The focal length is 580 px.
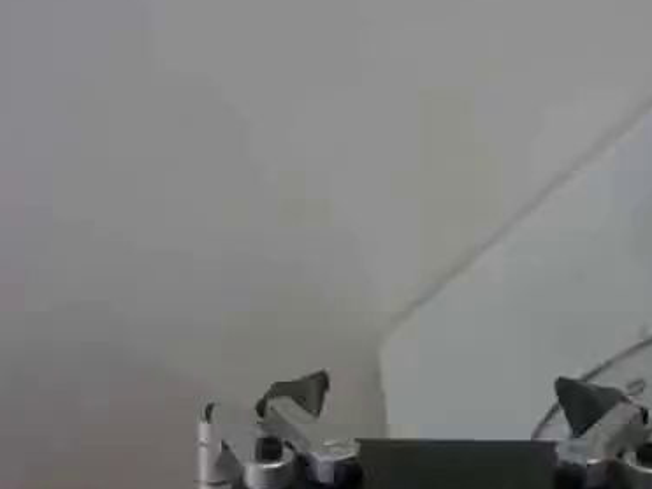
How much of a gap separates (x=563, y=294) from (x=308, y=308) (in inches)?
12.69

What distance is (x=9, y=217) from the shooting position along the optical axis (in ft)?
2.233

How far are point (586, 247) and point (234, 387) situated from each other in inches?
18.89

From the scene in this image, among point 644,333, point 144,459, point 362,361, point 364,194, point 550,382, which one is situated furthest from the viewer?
point 144,459

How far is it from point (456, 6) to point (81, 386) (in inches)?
25.06

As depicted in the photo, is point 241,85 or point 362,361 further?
point 362,361

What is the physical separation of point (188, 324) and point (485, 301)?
362 mm

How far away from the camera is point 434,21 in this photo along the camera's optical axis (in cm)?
58.1

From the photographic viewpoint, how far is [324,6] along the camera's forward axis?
1.895 feet

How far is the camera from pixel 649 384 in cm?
37.0

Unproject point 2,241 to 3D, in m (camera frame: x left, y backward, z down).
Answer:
(0.350, -0.694, -0.003)

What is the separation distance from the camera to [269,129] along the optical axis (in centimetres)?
63.2

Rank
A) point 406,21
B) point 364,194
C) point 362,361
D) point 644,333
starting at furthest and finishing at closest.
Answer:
point 362,361 → point 364,194 → point 406,21 → point 644,333

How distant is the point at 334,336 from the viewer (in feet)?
2.442

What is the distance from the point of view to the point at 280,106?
62.2cm

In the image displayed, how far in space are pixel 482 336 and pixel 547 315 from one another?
0.079 meters

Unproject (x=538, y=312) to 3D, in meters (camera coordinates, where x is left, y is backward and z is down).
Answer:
(-0.201, -0.525, 0.064)

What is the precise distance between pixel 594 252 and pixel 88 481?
732mm

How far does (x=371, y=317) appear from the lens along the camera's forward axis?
2.402ft

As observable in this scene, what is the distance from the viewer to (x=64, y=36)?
23.52 inches

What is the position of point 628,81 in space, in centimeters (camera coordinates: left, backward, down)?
(-33.4, -59.8, -18.1)

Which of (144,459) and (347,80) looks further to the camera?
(144,459)

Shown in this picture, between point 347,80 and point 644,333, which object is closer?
point 644,333
